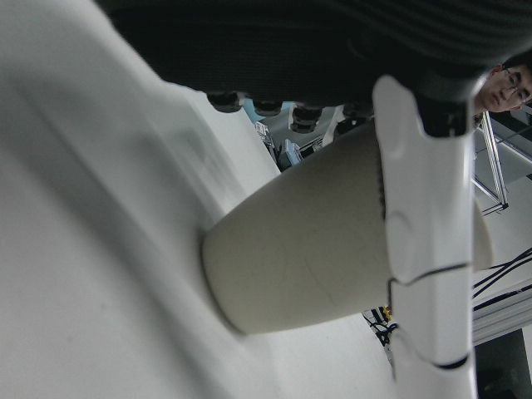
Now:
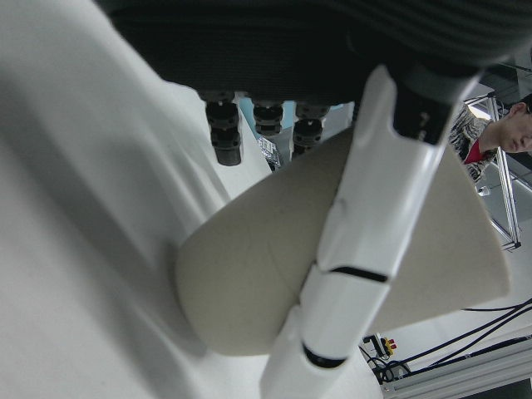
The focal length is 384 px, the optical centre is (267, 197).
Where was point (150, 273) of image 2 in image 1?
[194, 253]
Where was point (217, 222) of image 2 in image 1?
[250, 205]
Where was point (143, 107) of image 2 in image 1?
[163, 107]
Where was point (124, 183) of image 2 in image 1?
[162, 178]
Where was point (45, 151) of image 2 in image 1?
[106, 157]
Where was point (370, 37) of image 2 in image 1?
on the gripper
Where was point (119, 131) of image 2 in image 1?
[150, 132]
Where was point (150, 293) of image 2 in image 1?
[197, 269]
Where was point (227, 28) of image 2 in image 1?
on the gripper
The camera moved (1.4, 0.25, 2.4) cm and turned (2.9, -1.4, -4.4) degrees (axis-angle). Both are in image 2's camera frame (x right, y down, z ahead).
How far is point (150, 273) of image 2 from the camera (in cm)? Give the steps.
Match in image 1: (194, 253)
Lens distortion: small
With the camera's turn undone = (194, 253) rotated by (-2.9, 1.4, 4.4) degrees = (198, 267)
Parallax in x = 198 − 150 = 48 px
Pixels from centre = 198 − 267 = -69 px
Depth = (focal length × move right − pixels from centre × move ahead) ÷ parallax = (384 × 1.4 − (-69) × 2.4) ÷ 48 = (537.6 − (-165.6)) ÷ 48 = 703.2 ÷ 48 = 14.7 cm
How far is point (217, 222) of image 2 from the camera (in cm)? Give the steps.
Match in image 1: (250, 205)
Lens distortion: small
With the camera's turn undone = (250, 205) rotated by (-2.9, 1.4, 4.4) degrees = (258, 223)
Parallax in x = 258 − 217 = 41 px
Pixels from centre = 258 − 267 = -9 px
Depth = (focal length × move right − pixels from centre × move ahead) ÷ parallax = (384 × 1.4 − (-9) × 2.4) ÷ 41 = (537.6 − (-21.6)) ÷ 41 = 559.2 ÷ 41 = 13.6 cm
